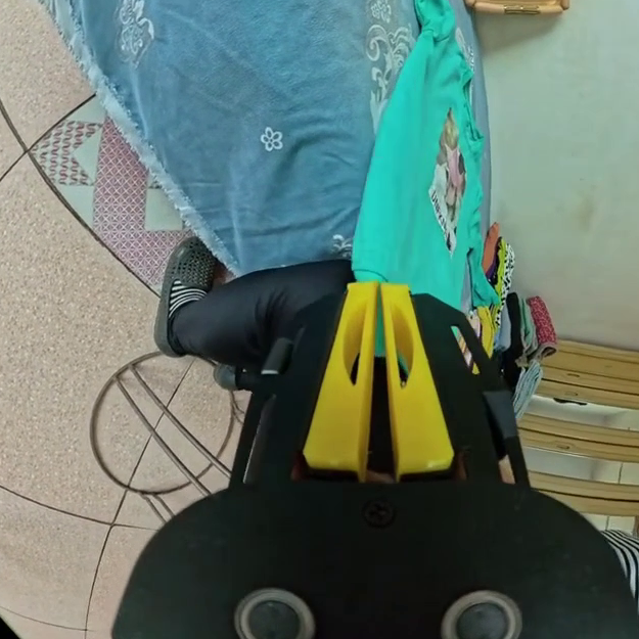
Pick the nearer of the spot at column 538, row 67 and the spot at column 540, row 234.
The spot at column 538, row 67
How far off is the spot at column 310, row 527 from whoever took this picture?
0.050 m
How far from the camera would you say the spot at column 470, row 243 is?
1.184 m
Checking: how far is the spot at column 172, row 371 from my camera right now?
1.106 m
